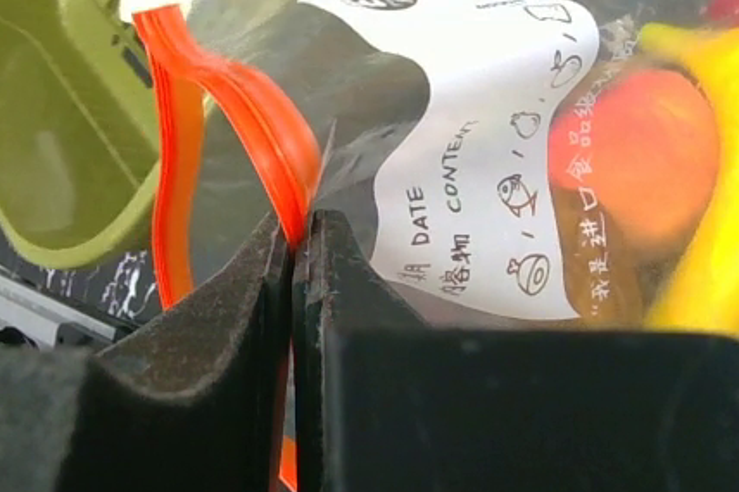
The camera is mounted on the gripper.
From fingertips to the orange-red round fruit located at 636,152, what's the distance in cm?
The orange-red round fruit located at 636,152 is 13.8 cm away.
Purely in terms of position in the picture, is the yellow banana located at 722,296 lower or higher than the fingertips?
In the picture, the yellow banana located at 722,296 appears lower than the fingertips.
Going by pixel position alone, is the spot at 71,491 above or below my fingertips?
The spot at 71,491 appears below the fingertips in the photo.
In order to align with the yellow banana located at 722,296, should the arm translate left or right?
Hmm, right.
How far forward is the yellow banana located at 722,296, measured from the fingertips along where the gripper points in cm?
3.3 cm ahead.
